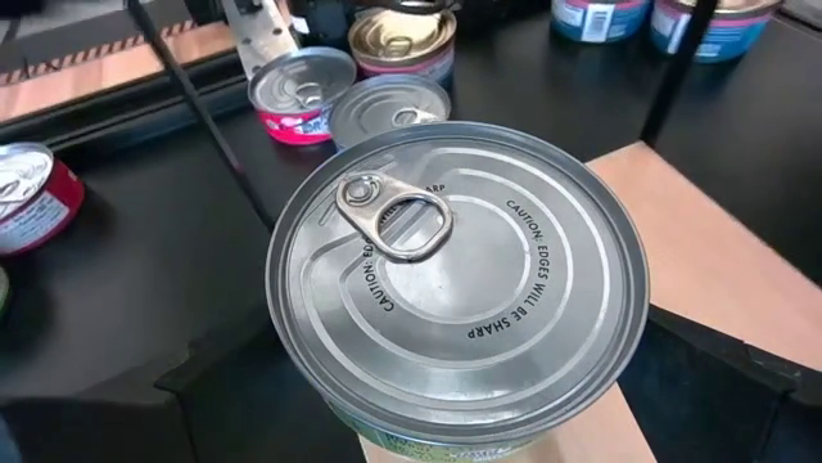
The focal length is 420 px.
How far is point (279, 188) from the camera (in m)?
0.300
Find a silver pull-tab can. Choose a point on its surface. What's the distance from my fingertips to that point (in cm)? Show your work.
Where the fingertips would meet: at (453, 308), depth ≈ 11.0 cm
Silver pull-tab can: at (457, 283), depth ≈ 8.8 cm
Ahead = object depth − fingertip depth = 8.8 − 11.0 = -2.2 cm
Right of the fingertips ≈ -0.1 cm
Down from the fingertips ≈ -0.9 cm
Total distance = √(ahead² + right² + down²) = √((-2.2)² + (-0.1)² + (-0.9)²) = 2.4 cm
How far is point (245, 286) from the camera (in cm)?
25.5
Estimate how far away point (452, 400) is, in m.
0.078
